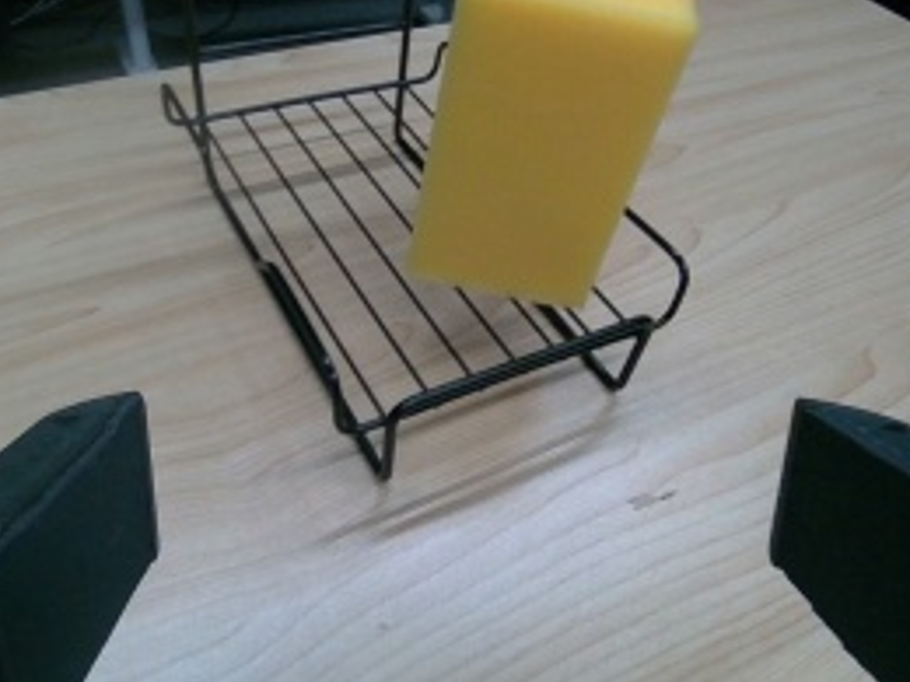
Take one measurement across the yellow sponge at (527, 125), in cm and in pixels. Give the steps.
Physical span: about 6.6 cm
Edge pixels: (440, 109), (646, 147)
Span in pixels = sqrt((646 - 440)^2 + (147 - 109)^2) = 209 px
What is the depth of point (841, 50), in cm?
53.2
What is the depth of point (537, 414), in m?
0.30
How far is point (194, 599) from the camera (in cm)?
23.9
